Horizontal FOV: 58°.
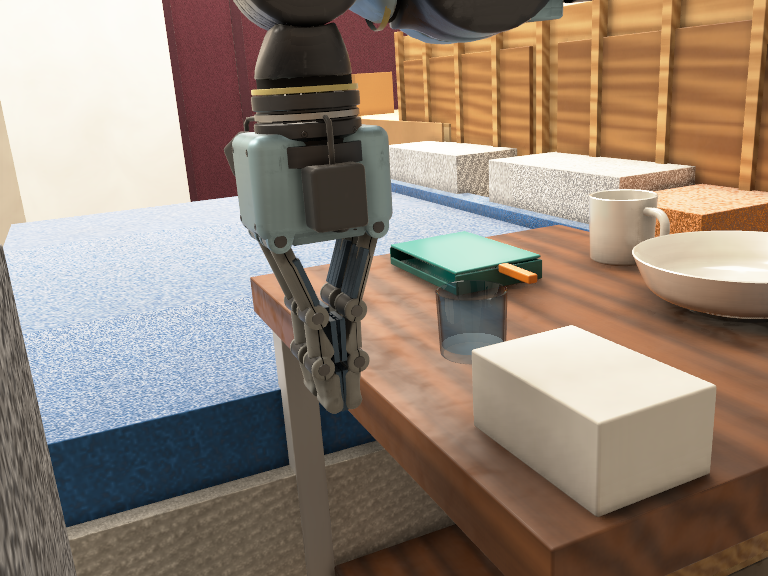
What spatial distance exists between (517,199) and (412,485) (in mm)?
1108

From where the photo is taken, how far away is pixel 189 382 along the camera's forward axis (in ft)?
3.35

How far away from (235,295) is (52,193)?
2375mm

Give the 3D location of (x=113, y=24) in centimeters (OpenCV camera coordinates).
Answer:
(-128.5, -125.2, 330.9)

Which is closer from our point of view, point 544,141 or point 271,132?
point 271,132

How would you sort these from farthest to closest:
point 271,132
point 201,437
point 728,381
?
point 201,437 → point 728,381 → point 271,132

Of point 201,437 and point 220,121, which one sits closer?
point 201,437

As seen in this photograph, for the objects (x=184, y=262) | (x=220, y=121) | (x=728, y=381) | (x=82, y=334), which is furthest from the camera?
(x=220, y=121)

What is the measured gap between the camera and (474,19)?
0.38m

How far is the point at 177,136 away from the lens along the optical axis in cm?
354.7

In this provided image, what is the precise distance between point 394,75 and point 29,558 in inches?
182.44

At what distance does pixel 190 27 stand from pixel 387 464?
12.082 feet

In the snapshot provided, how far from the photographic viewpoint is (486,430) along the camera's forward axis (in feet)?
1.61

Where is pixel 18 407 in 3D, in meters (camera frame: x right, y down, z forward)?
(-0.175, 0.057, 0.334)

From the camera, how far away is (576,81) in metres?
2.01

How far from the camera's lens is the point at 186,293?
147.6 cm

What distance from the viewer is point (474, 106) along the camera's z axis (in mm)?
2525

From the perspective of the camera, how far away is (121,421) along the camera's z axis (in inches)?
35.87

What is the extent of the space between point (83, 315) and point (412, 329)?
90.7 cm

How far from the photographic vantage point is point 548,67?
6.977 feet

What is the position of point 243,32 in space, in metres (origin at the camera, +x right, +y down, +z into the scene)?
(-0.845, -1.537, 4.190)

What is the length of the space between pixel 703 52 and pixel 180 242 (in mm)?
1432

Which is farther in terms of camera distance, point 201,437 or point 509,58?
point 509,58
